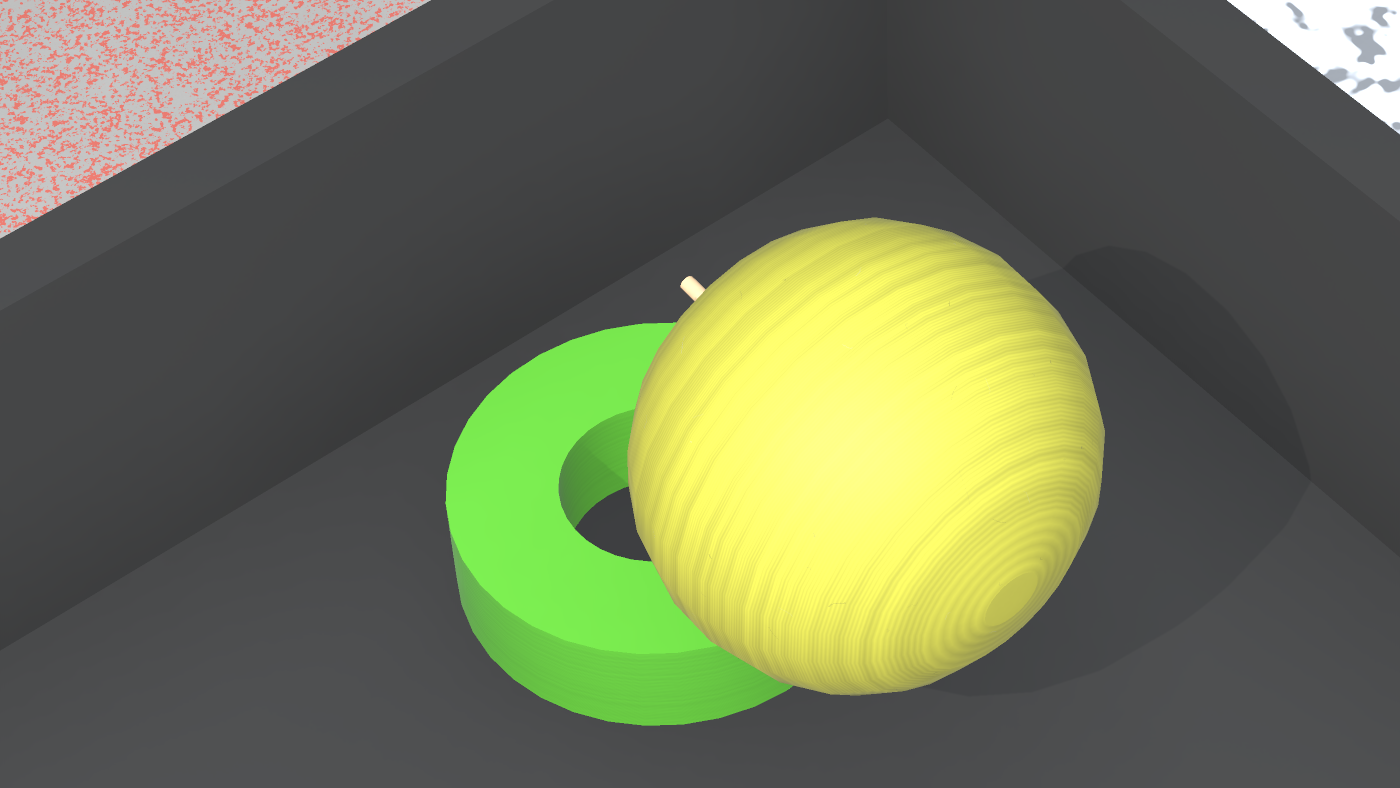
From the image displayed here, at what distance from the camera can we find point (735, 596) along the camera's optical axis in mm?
553

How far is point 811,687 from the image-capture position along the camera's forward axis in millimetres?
570

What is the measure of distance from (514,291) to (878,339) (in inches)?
4.96

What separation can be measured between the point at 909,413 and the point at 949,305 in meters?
0.019

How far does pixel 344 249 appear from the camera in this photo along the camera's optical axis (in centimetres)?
62.0

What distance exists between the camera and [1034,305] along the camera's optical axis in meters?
0.562

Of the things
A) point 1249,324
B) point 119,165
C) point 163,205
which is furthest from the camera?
point 119,165

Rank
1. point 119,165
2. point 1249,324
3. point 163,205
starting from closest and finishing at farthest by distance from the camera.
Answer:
point 163,205
point 1249,324
point 119,165

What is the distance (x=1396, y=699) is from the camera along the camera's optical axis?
1.997 ft

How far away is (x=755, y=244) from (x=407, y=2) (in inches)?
38.79

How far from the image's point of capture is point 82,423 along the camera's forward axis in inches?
23.84

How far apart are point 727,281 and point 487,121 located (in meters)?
0.076

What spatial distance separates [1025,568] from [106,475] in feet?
0.506

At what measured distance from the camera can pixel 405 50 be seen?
0.610 metres

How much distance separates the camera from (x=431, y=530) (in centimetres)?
63.9

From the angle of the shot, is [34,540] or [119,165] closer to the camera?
[34,540]

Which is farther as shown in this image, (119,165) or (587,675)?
(119,165)

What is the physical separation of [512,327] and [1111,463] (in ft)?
0.344

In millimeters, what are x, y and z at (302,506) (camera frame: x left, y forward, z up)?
(66, 644, -19)

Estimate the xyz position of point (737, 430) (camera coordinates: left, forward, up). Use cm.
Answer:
(-0.5, 54.6, -0.5)

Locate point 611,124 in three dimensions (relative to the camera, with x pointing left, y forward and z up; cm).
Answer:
(1.5, 64.5, 4.5)

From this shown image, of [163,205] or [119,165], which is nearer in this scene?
[163,205]

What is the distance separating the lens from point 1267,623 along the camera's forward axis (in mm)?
619
